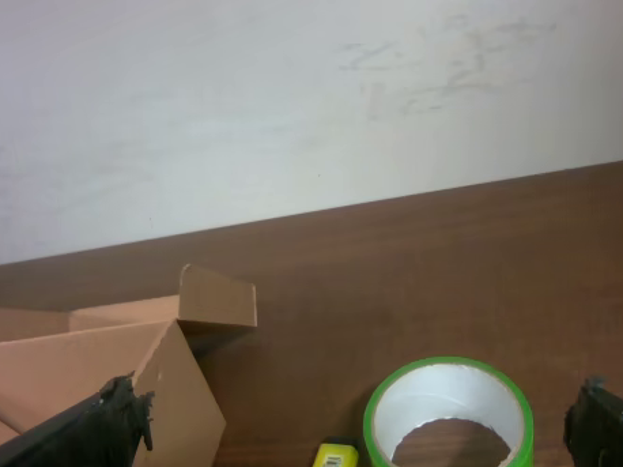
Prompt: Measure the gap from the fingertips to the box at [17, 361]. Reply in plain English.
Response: Distance is 12 inches.

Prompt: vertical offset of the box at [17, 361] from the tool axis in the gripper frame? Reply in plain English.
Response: Shift 5 inches down.

